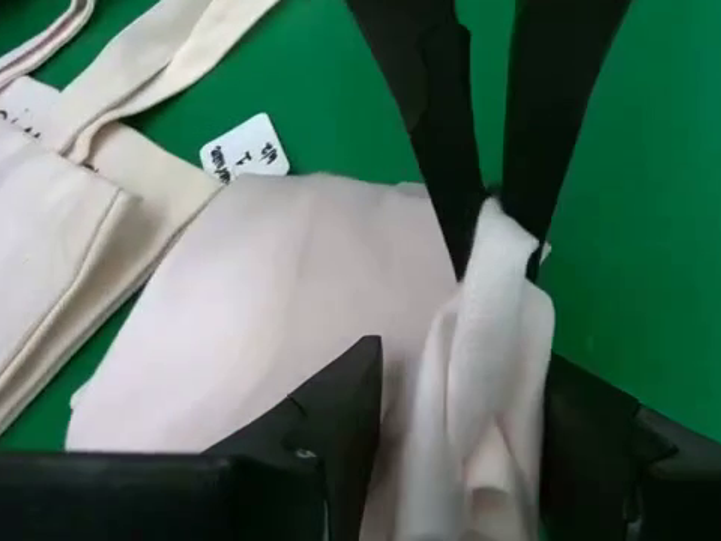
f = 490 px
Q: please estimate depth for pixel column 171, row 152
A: Approx. 22.6 centimeters.
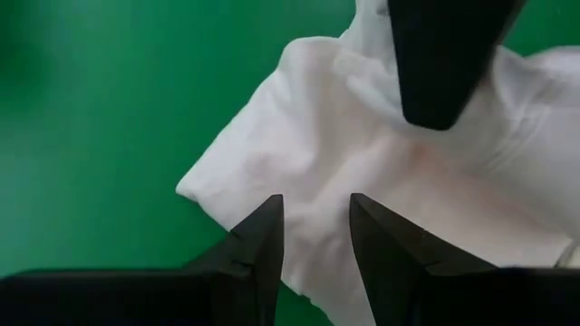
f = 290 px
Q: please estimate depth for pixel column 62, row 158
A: Approx. 13.4 centimeters.
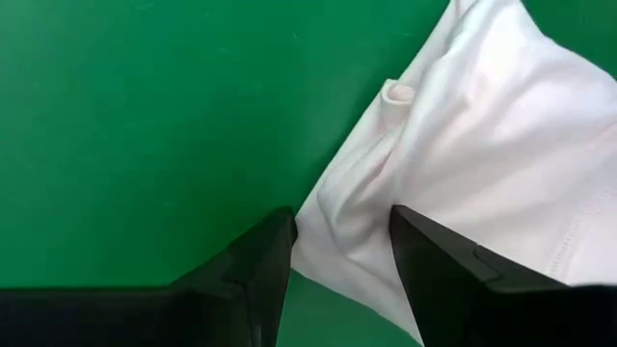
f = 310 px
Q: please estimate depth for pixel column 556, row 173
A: Approx. 11.4 centimeters.
